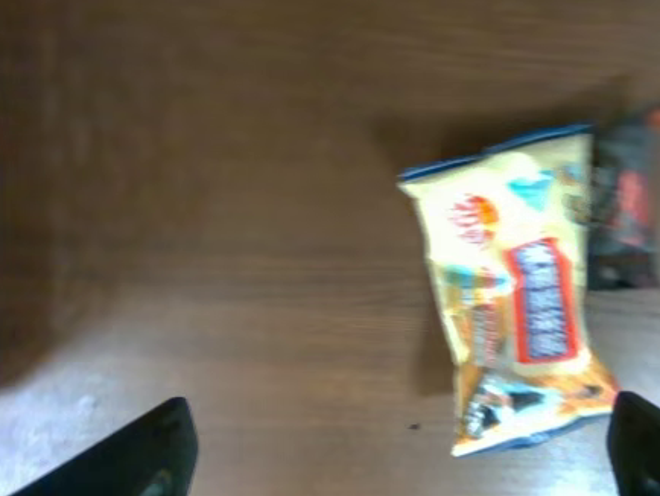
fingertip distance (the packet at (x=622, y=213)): 29 cm
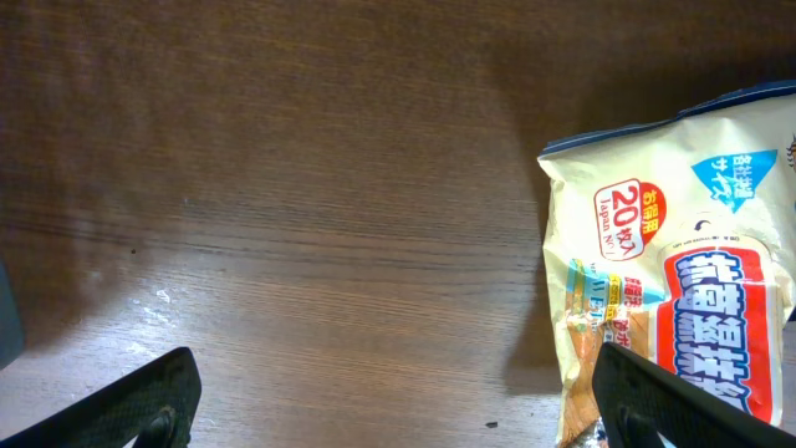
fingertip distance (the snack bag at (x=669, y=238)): 16 cm
